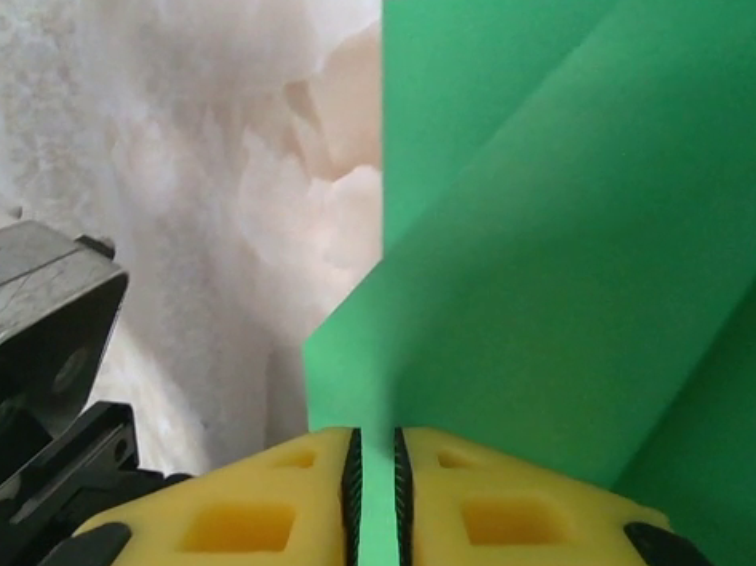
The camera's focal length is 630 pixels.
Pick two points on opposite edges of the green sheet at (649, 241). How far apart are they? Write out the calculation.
Physical span ≈ 3.7 cm
Opposite edges: (519, 104), (726, 322)
Apparent span = √((726 − 519)² + (322 − 104)²) = 301 px
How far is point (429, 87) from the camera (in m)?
0.100
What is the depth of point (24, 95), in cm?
34.2
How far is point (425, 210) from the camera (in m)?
0.105
